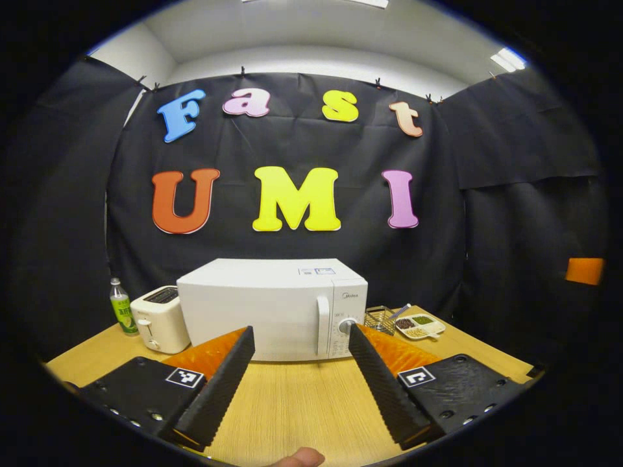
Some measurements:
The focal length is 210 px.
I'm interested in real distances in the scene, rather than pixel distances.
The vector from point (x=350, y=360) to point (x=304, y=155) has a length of eighty-four centimetres.
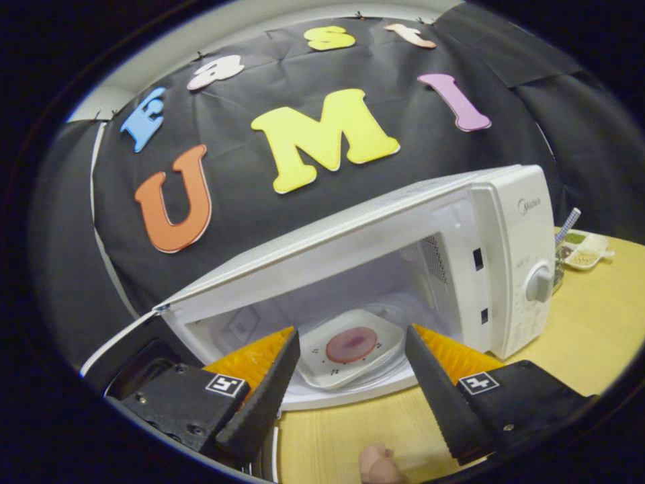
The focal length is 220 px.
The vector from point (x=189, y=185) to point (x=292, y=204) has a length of thirty-one centimetres.
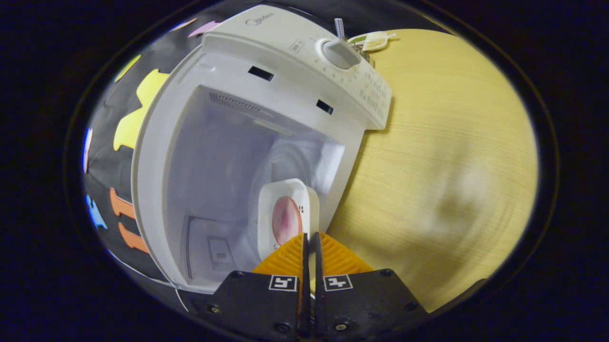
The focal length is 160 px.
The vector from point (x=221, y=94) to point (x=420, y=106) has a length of twenty-four centimetres.
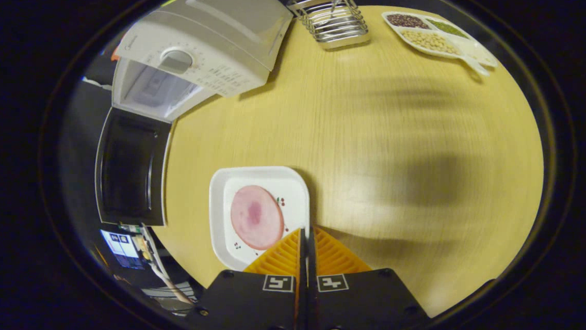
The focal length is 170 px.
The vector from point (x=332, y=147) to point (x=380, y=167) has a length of five centimetres.
